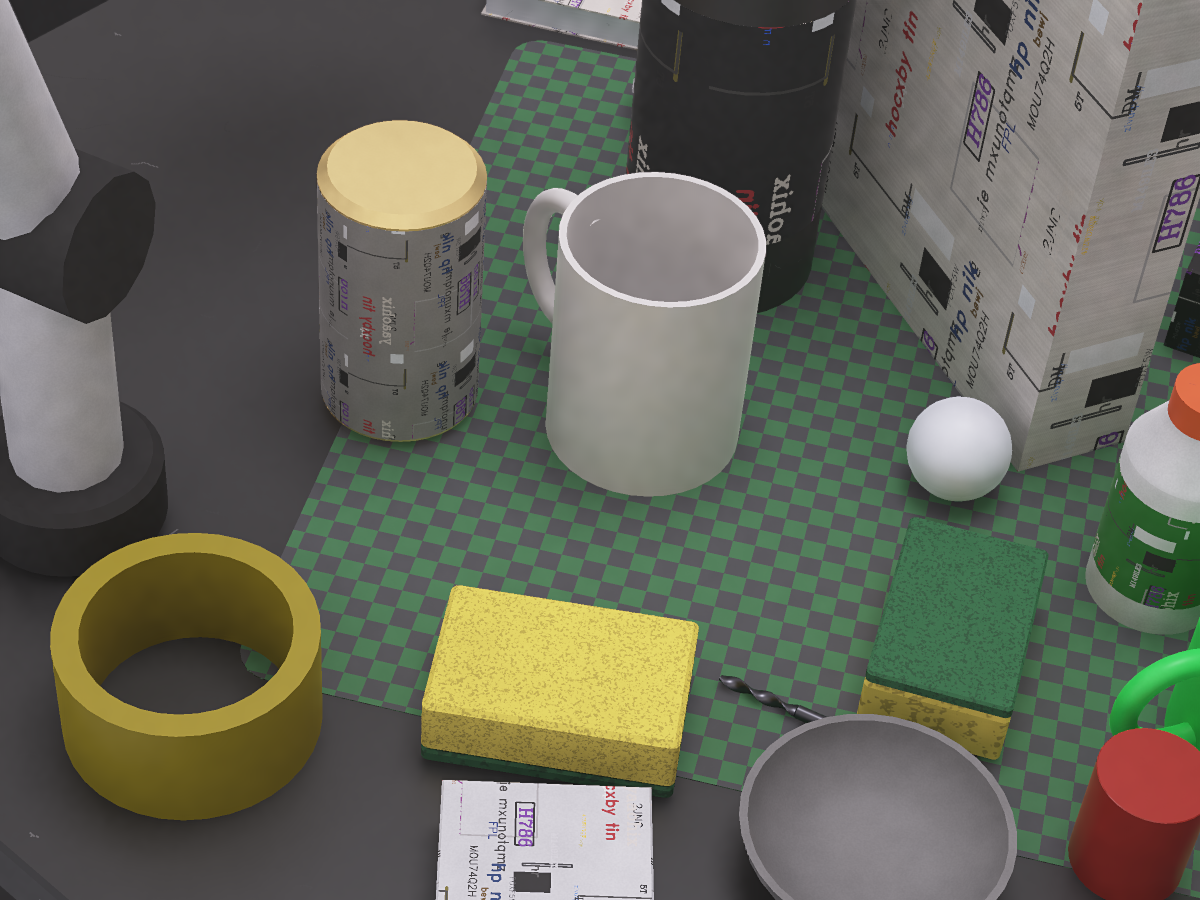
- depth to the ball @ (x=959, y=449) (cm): 98.7
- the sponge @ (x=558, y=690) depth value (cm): 89.1
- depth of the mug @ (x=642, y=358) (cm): 95.3
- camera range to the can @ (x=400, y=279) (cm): 95.2
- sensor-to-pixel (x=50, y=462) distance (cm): 92.9
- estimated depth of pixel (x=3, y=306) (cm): 87.8
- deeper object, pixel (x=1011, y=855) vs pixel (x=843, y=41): pixel (x=843, y=41)
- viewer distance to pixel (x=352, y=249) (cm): 94.7
